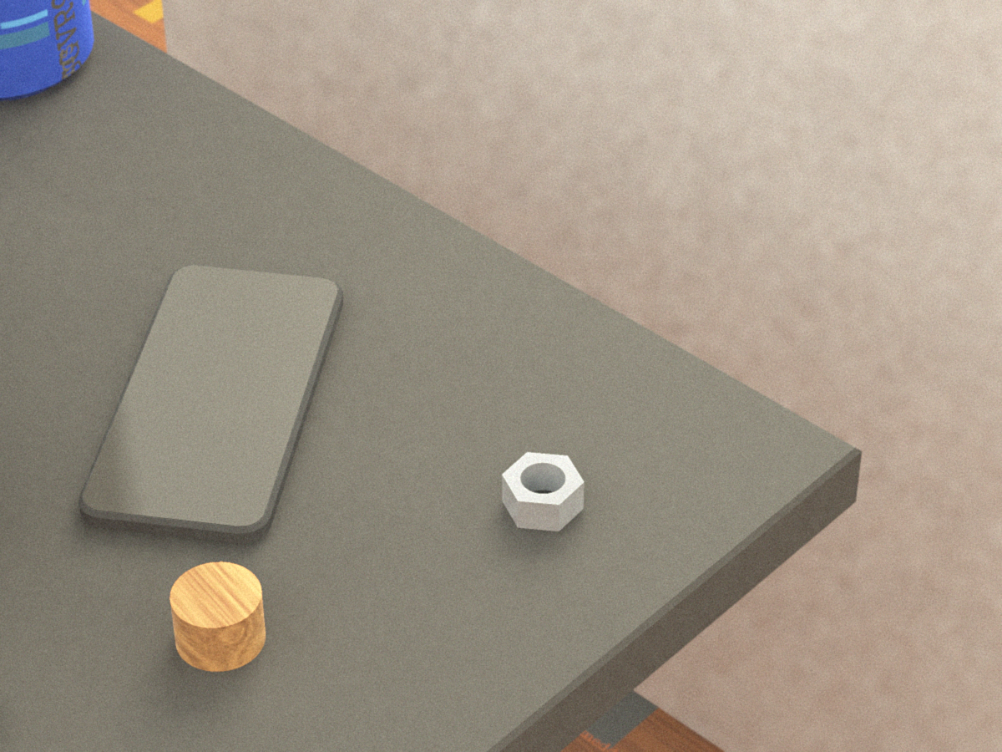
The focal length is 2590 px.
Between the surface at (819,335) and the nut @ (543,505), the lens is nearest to the nut @ (543,505).
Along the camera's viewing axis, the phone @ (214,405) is nine hundred sixty-six millimetres out.
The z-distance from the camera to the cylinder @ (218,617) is eight hundred sixty-six millimetres.
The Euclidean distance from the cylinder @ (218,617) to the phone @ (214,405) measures one hundred twenty-two millimetres.
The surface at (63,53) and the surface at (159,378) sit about two hundred twelve millimetres from each other.
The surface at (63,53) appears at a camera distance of one thousand one hundred twenty-four millimetres.
